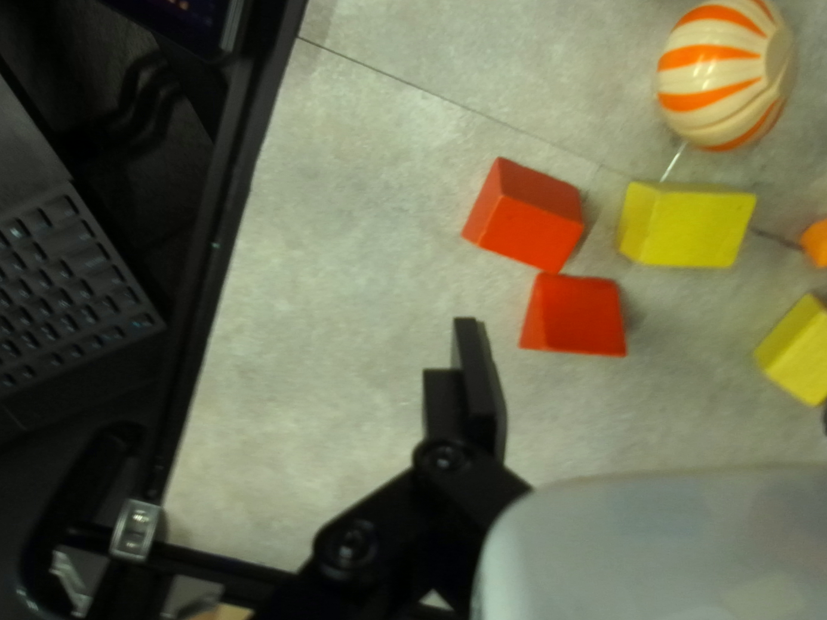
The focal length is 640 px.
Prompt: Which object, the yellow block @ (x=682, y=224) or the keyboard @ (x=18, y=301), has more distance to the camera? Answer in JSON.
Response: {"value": "keyboard"}

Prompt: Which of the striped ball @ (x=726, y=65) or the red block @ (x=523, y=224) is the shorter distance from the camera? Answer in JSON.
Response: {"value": "striped ball"}

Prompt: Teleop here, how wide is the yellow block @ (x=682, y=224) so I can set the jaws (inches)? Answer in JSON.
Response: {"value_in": 1.3}

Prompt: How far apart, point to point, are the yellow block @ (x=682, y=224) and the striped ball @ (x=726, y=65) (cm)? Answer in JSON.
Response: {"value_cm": 6.4}

